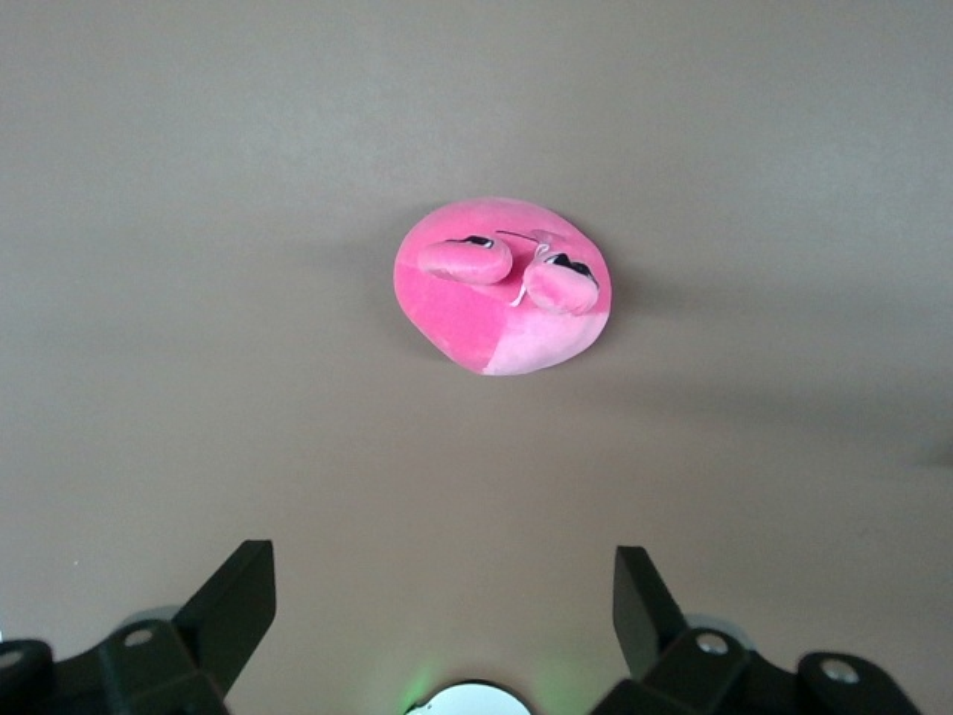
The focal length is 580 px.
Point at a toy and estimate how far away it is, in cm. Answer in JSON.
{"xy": [501, 282], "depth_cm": 40.9}
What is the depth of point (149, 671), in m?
0.095
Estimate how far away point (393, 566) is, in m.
0.657
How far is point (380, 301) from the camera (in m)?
0.579
